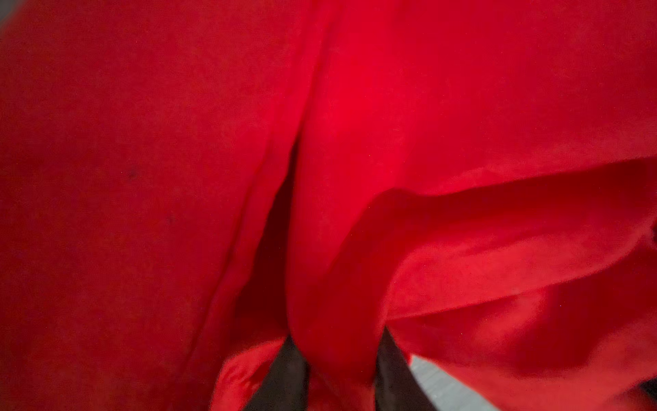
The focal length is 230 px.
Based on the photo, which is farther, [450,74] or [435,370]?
[435,370]

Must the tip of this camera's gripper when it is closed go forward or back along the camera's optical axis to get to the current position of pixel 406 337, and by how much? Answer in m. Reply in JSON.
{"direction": "forward", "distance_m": 0.021}

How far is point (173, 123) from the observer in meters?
0.068

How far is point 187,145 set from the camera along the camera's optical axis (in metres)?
0.070

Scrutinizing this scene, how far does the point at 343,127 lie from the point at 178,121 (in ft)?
0.162

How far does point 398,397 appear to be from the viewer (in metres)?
0.057

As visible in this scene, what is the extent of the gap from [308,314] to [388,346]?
29 millimetres

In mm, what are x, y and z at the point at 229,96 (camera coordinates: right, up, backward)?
(-31, 27, -66)

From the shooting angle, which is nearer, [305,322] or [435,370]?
[305,322]

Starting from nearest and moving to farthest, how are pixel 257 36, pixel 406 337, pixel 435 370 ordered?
pixel 257 36 < pixel 406 337 < pixel 435 370

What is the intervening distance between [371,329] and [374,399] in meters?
0.018

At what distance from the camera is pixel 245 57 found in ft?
0.209

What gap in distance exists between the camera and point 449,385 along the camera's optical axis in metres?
0.152

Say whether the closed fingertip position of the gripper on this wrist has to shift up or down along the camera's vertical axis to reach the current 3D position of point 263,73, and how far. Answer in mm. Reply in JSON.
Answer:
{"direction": "up", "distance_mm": 84}

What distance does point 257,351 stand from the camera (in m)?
0.103

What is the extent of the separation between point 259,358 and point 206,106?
100 mm

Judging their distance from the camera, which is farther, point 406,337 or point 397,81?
point 406,337

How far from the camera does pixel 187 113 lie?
0.068m

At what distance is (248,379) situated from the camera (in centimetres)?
10.6

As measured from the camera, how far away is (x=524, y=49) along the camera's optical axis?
0.069 meters

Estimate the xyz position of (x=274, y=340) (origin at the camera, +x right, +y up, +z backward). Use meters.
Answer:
(-0.027, -0.059, -0.101)

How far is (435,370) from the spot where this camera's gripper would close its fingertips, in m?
0.097

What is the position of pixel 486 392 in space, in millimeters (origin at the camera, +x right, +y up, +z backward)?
(82, -99, -124)

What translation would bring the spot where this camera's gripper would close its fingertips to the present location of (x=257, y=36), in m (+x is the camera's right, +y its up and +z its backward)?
(-0.021, 0.092, 0.031)

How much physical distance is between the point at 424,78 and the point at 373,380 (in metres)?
0.091

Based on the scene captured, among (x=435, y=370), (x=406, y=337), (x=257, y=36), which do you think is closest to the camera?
(x=257, y=36)
